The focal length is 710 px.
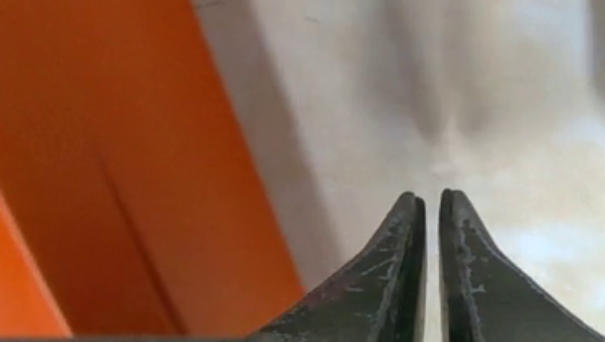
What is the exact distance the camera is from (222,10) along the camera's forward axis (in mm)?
159

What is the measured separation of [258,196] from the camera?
179mm

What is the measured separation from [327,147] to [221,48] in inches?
1.31

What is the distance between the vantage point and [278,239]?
18.5cm

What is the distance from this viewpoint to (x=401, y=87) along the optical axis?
0.520ft

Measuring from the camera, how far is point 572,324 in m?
0.080

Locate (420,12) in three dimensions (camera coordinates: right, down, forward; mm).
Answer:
(25, -34, 148)

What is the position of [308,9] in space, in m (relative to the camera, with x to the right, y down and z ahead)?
(0.001, -0.035, 0.154)

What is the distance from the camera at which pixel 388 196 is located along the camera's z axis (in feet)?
0.574

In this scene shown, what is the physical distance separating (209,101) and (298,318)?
0.086m

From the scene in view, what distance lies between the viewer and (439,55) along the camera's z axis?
152mm

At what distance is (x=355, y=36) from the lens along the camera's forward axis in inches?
6.09

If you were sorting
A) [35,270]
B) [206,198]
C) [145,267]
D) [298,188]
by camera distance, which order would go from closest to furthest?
[35,270] < [145,267] < [206,198] < [298,188]

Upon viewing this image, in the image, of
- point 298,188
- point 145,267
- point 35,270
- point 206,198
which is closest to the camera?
point 35,270

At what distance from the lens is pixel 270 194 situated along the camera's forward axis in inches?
7.19

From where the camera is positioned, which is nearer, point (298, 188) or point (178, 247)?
point (178, 247)

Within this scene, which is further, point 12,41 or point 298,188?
point 298,188

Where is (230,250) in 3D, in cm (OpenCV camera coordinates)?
(-1.4, 1.7, 16.2)

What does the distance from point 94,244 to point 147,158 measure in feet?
0.077

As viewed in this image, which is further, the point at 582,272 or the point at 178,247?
the point at 582,272

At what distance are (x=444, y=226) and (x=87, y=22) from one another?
0.071 meters

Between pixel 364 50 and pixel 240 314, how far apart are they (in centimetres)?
6.3

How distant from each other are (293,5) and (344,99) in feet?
0.080
